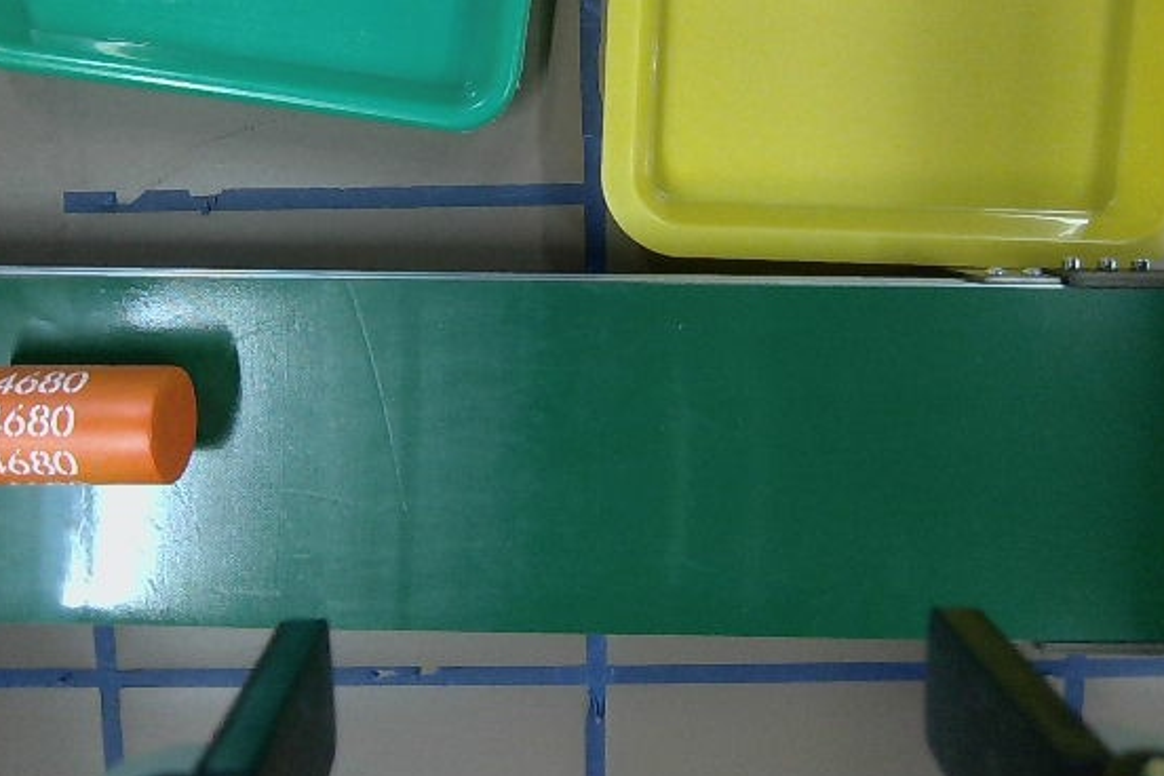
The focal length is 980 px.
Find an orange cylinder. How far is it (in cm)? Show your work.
Pixel: (20, 424)
Endpoints: (68, 365), (68, 481)
Size in the image = 481 - 365 = 116 px
Physical size ~ 4.4 cm
Distance = focal length * physical size / size in the image = 980 * 4.4 / 116 = 37.2 cm
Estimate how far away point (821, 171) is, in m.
0.45
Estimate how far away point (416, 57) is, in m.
0.45
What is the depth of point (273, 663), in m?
0.13
